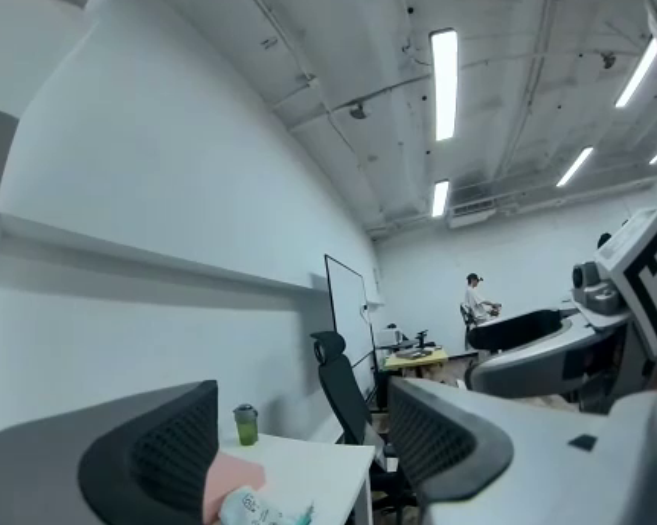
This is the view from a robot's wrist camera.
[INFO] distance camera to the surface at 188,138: 86cm
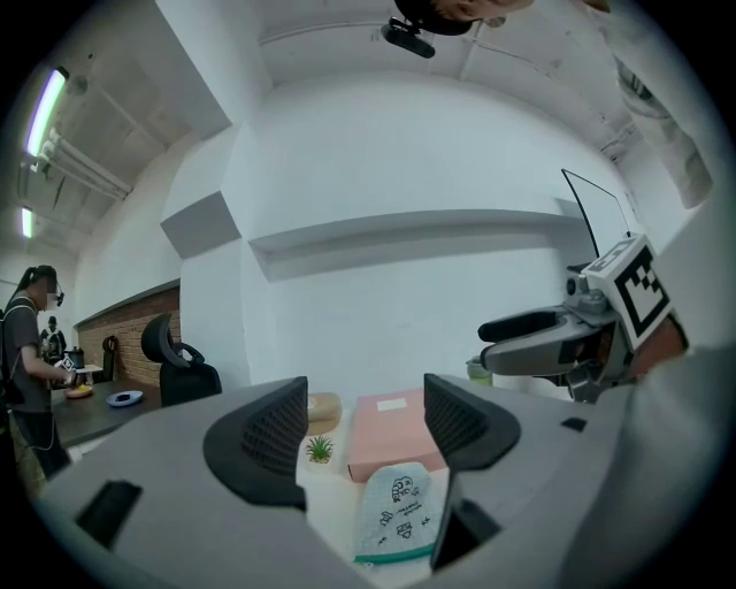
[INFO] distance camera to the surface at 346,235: 75cm
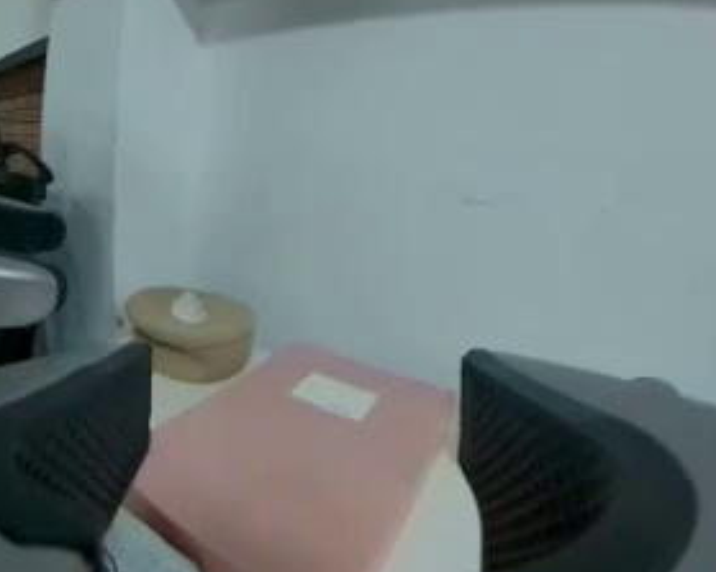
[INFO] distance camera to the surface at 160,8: 55cm
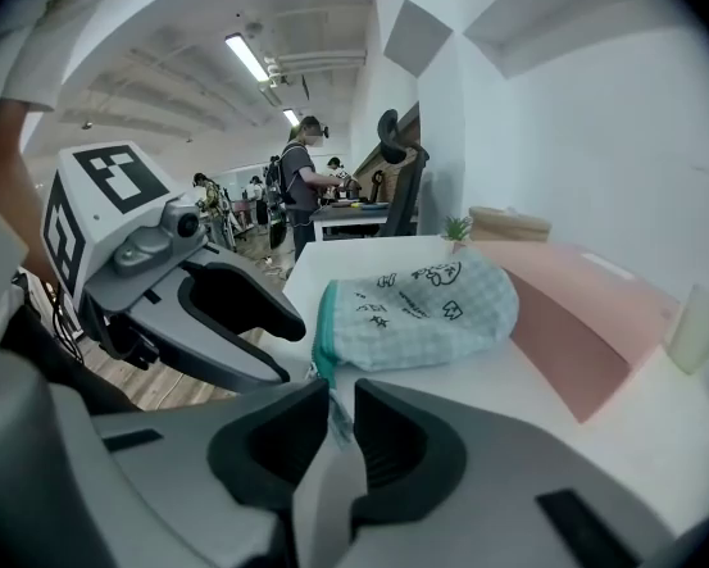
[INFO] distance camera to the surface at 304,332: 15cm
